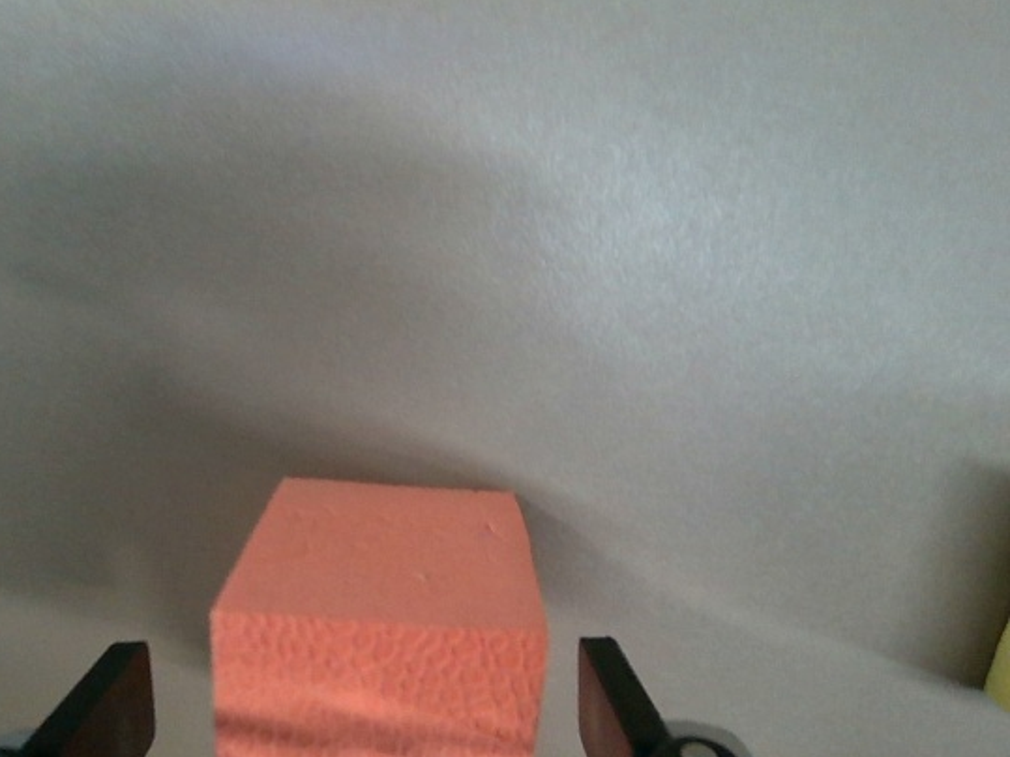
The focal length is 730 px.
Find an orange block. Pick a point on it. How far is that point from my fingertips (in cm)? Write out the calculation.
Where the fingertips would meet: pixel (367, 649), depth ≈ 16.4 cm
Orange block: pixel (379, 630), depth ≈ 12.2 cm
Forward = object depth − fingertip depth = 12.2 − 16.4 = -4.2 cm
Right of the fingertips ≈ 0.5 cm
Down from the fingertips ≈ -1.8 cm
Straight-line distance = √(forward² + right² + down²) = √((-4.2)² + 0.5² + (-1.8)²) = 4.6 cm
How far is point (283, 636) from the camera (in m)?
0.123
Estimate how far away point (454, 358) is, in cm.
17.4
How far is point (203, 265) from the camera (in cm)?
16.9
